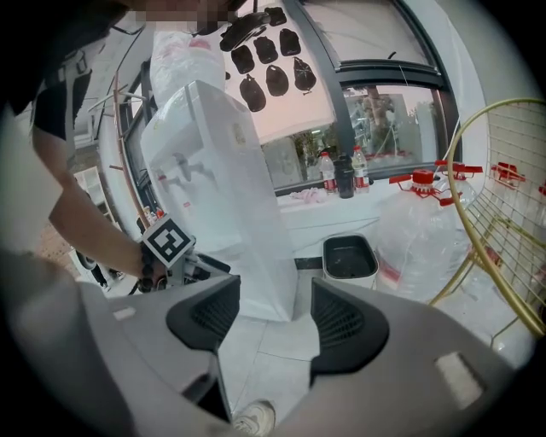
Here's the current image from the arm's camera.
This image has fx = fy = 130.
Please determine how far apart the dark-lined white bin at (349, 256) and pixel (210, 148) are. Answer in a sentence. Taking depth into account, the dark-lined white bin at (349, 256) and pixel (210, 148) are 635 mm apart.
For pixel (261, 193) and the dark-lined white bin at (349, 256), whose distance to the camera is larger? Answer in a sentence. In this photo, of pixel (261, 193) and the dark-lined white bin at (349, 256), the more distant one is the dark-lined white bin at (349, 256).
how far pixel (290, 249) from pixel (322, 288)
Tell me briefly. Pixel (290, 249) and pixel (322, 288) are 559 mm apart.
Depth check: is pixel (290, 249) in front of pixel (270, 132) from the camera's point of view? Yes
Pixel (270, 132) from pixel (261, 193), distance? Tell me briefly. As the crow flies, pixel (270, 132) to pixel (261, 193) is 635 mm.
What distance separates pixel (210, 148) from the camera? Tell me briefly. Measured from the camera, pixel (210, 148) is 226 mm away.
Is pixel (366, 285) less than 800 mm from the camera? Yes
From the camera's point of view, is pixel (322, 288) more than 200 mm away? No
